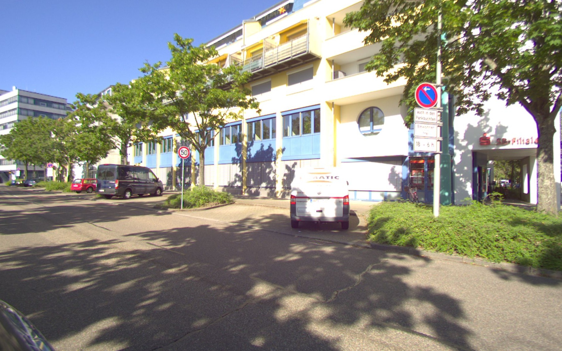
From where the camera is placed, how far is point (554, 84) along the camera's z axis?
7001 millimetres

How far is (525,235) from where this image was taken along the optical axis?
587cm

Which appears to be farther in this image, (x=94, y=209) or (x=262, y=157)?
(x=262, y=157)

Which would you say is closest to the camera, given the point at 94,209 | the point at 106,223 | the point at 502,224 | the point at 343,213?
the point at 502,224

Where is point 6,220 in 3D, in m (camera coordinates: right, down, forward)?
(-9.75, 1.56, 10.85)

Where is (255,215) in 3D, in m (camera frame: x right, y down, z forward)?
(-1.05, 1.63, 12.99)

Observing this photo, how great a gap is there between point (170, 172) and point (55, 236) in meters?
27.5

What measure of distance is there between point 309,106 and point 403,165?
6.99 metres

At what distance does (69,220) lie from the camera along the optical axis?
11.3 metres

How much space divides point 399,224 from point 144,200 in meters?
18.7

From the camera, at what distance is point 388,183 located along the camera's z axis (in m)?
19.7

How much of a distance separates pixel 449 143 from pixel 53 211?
62.9 feet

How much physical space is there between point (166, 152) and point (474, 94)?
102 feet

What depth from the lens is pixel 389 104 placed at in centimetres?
1890

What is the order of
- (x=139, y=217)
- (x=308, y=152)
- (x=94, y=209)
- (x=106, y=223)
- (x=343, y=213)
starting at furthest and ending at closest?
(x=308, y=152)
(x=94, y=209)
(x=139, y=217)
(x=106, y=223)
(x=343, y=213)

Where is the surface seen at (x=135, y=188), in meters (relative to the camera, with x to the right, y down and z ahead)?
(-10.87, 0.91, 23.03)

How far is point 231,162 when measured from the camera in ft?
88.1

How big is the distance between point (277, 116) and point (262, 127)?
203 centimetres

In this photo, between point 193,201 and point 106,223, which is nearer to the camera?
point 106,223

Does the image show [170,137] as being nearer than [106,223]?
No

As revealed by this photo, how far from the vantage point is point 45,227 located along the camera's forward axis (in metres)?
9.55

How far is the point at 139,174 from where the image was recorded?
925 inches

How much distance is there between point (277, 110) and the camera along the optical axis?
75.2 ft
